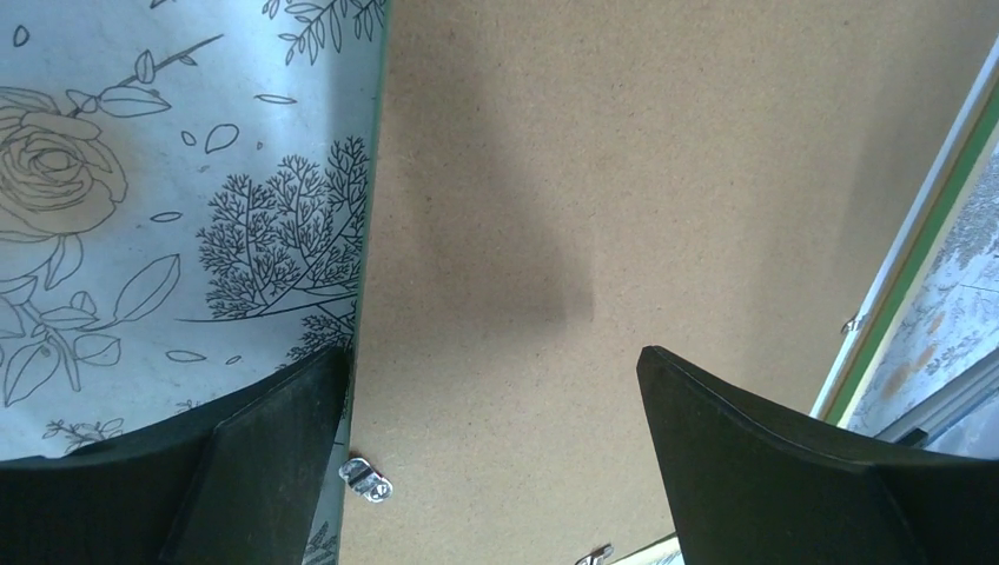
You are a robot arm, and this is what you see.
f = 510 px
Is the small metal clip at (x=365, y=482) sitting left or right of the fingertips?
left
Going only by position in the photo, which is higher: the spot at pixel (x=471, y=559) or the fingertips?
the fingertips
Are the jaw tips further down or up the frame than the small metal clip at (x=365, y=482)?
up
